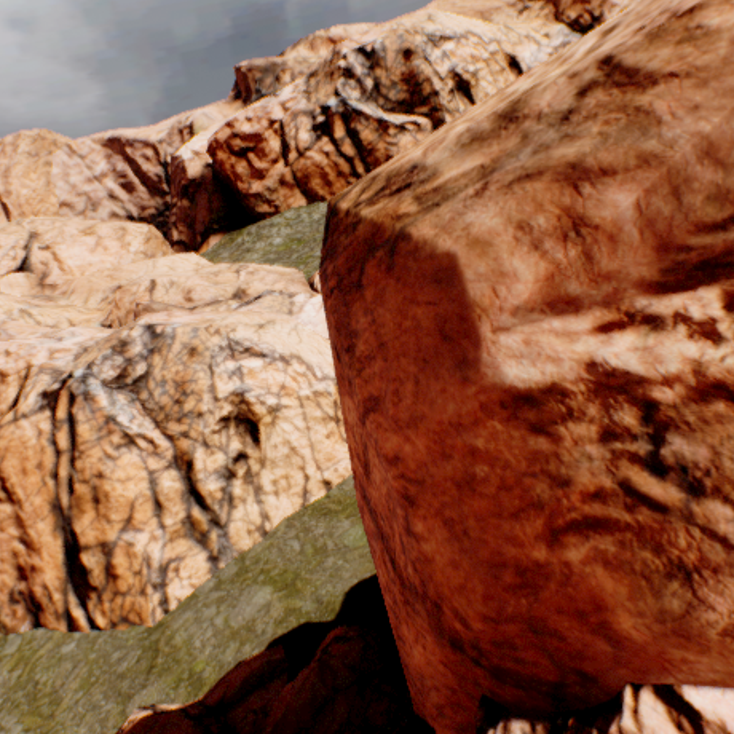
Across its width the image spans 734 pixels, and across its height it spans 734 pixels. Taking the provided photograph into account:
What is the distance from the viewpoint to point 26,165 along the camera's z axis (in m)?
74.3

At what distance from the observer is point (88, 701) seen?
12.5 meters

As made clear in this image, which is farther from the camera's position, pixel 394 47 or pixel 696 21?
pixel 394 47

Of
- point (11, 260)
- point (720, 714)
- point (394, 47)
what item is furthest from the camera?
point (394, 47)

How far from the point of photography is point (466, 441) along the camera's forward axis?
2135 mm

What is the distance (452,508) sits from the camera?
89.2 inches

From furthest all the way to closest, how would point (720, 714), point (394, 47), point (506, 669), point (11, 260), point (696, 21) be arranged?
point (394, 47) > point (11, 260) > point (506, 669) > point (720, 714) > point (696, 21)

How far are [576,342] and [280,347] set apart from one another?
53.6 ft

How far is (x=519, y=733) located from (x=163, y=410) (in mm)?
15946

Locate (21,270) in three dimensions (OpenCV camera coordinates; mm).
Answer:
(-32363, -9065, 44689)

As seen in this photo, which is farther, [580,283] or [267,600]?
[267,600]

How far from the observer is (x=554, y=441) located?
1.95 meters

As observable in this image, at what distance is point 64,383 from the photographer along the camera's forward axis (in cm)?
1655

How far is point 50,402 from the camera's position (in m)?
16.5

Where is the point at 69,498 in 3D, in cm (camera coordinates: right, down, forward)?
(-948, 416, 1548)

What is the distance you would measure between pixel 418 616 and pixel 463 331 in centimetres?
164

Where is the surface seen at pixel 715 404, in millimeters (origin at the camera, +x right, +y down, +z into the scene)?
(1162, 122, 1842)

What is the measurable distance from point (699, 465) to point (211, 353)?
16.3 m

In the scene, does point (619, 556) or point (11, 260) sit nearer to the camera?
point (619, 556)

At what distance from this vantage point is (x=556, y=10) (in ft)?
198

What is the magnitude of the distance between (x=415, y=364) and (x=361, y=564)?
1216cm

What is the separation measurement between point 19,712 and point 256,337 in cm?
1238

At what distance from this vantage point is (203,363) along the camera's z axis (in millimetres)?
16601
